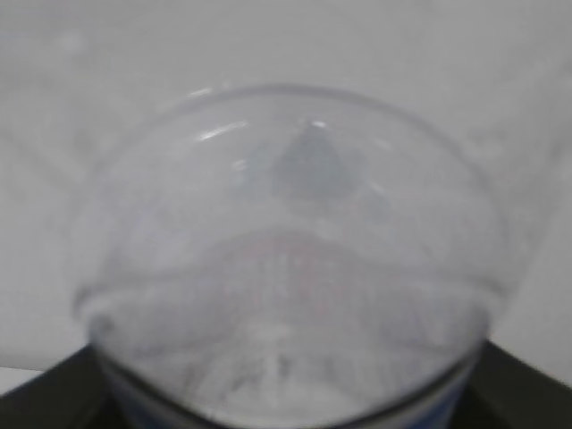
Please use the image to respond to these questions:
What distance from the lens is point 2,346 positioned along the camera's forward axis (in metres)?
0.467

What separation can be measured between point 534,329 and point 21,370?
20.85 inches

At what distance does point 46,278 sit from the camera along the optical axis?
1.431ft

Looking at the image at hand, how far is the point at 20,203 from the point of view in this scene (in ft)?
1.315

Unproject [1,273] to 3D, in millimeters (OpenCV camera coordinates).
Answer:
(-282, 74, 435)

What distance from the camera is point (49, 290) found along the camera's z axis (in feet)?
1.449

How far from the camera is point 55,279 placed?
43.6cm

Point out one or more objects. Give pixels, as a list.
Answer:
- Nongfu Spring water bottle (286, 258)

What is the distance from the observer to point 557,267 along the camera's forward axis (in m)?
0.429

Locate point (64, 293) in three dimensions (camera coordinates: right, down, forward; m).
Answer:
(-0.224, 0.095, 0.443)

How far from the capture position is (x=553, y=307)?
0.446m

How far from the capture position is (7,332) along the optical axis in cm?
46.1
